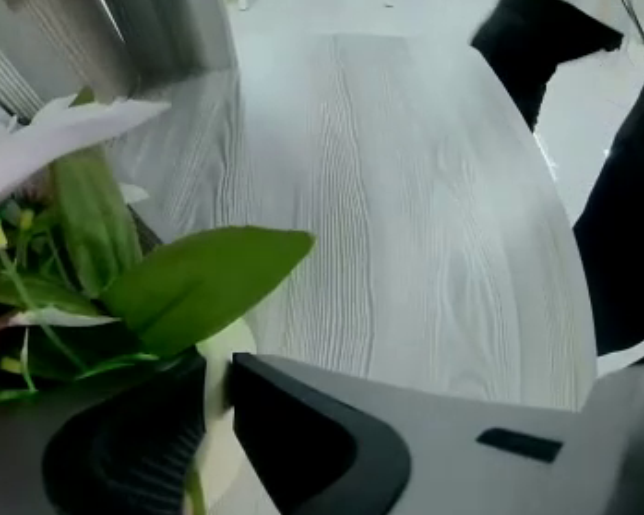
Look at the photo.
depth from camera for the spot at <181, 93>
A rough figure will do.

approximately 25 cm

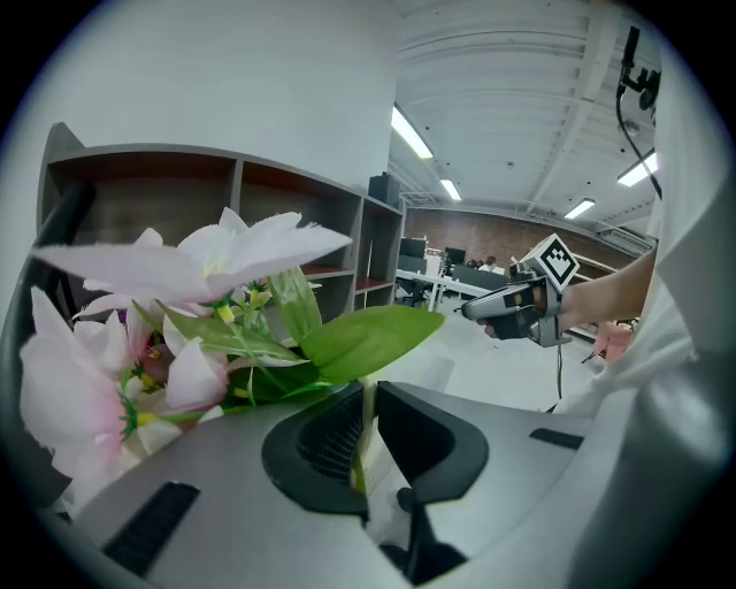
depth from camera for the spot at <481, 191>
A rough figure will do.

approximately 343 cm

